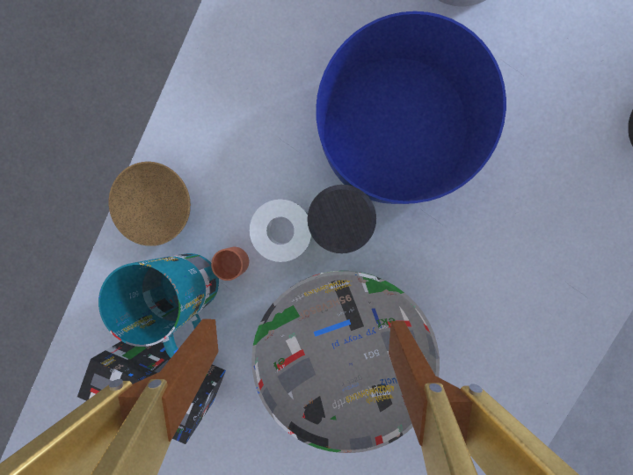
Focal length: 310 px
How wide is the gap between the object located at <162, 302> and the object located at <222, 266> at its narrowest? 7 millimetres.
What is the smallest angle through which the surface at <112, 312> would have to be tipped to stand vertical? 1°.
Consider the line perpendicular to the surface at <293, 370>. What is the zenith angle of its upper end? 36°.
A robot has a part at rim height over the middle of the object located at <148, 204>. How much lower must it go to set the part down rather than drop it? 23 millimetres.
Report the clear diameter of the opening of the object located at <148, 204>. 93 millimetres.
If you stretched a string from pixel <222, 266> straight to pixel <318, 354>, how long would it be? 159 millimetres.
